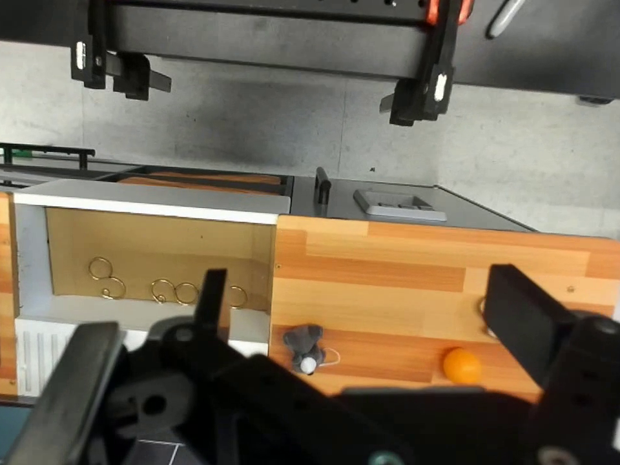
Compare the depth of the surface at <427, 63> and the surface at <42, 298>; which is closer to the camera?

the surface at <427, 63>

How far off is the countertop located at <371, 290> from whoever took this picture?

23.0 inches

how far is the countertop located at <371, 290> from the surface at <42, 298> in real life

18.1 inches

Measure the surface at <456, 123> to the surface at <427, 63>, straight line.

31.8 inches

